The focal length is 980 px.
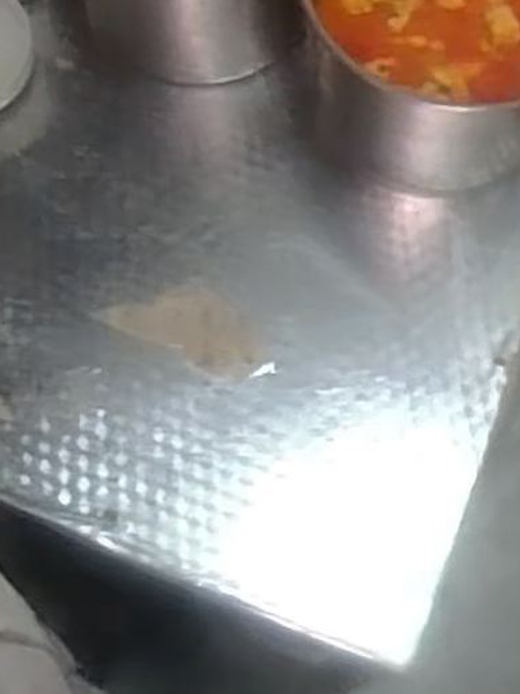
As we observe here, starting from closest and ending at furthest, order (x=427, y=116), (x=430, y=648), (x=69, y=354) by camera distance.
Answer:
(x=427, y=116), (x=69, y=354), (x=430, y=648)

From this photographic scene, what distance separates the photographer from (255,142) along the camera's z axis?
0.603 m

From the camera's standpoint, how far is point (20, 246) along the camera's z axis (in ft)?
1.915

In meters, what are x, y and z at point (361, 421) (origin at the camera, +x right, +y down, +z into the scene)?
(0.056, 0.041, 0.541)

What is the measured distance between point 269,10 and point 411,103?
129 millimetres

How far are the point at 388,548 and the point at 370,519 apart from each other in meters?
0.018

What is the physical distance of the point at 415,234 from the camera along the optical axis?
1.882 feet

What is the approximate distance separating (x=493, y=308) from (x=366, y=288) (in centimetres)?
7.4

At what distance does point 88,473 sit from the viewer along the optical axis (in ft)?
1.762

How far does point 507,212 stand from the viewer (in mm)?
569

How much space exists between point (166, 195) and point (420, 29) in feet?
0.587

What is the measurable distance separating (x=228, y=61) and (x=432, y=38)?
4.90 inches

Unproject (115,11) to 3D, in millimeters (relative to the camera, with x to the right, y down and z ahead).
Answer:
(-90, -211, 620)

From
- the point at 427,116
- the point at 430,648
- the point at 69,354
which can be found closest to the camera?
the point at 427,116

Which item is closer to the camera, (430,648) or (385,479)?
(385,479)

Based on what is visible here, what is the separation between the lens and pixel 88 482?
0.536 m

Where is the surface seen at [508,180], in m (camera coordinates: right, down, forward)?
(0.150, -0.101, 0.576)

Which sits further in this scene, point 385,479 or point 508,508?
point 508,508

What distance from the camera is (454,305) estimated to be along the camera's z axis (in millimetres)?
554

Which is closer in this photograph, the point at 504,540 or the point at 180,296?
the point at 180,296

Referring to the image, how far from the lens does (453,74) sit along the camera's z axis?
1.797ft

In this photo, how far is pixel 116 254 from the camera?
58.0 cm

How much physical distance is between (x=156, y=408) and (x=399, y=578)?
0.160 metres
